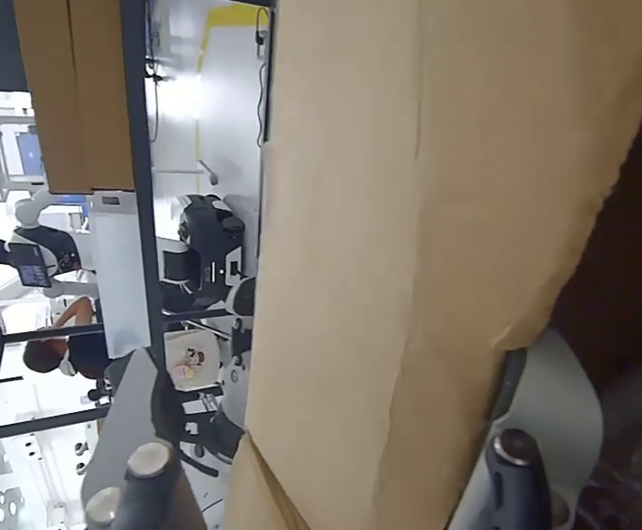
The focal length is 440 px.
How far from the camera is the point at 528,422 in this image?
8.0 cm

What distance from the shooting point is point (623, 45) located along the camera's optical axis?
7.4cm

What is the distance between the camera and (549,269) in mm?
88

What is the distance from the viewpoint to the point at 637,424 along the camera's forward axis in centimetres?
18.6

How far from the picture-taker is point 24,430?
2.806 feet

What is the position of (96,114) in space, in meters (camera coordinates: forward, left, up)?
(0.669, 0.329, 0.213)

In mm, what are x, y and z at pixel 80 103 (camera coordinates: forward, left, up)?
(660, 348, 226)

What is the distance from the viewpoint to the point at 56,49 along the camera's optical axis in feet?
2.057

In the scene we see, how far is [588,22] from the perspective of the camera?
7.6 cm

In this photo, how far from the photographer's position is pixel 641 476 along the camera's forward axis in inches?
7.24

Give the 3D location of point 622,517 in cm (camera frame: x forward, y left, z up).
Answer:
(19.0, -14.8, -12.5)

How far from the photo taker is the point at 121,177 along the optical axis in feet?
2.322
